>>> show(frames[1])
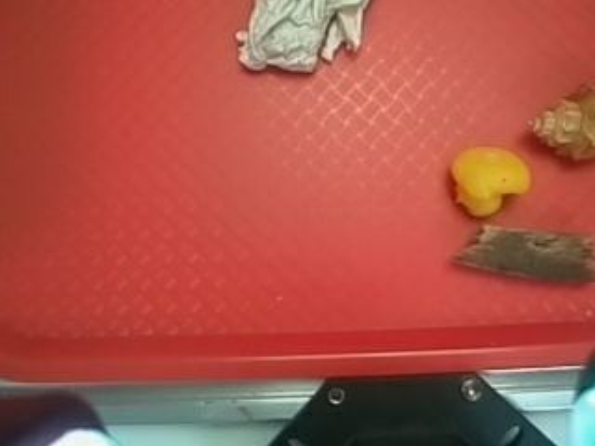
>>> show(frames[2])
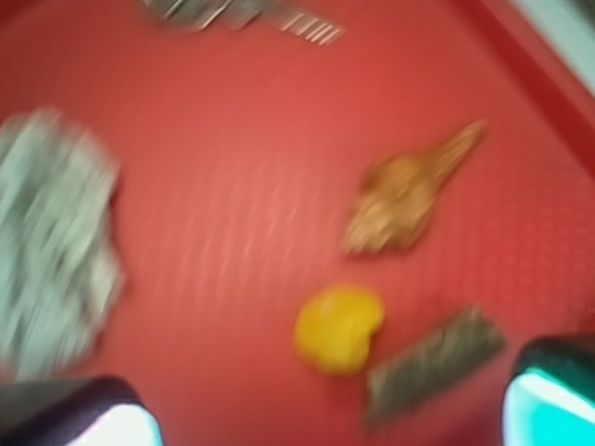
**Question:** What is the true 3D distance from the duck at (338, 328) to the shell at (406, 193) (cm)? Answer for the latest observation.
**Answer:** 5.6

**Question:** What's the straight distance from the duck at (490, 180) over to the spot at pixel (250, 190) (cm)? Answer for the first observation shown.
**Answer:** 10.9

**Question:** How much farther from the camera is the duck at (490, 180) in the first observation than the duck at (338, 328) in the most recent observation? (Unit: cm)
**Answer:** 8.6

